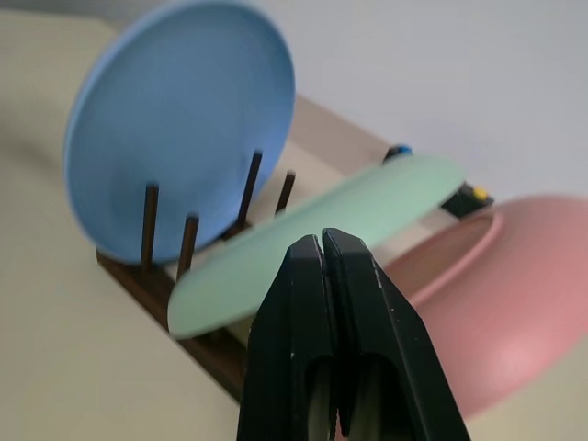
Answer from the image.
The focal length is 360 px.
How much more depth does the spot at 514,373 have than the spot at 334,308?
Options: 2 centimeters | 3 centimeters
3 centimeters
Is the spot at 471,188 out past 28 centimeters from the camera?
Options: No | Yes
Yes
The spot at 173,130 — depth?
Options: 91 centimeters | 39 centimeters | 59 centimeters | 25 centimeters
25 centimeters
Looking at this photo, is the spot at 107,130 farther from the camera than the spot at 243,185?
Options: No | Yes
No
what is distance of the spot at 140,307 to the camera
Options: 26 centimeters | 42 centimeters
26 centimeters
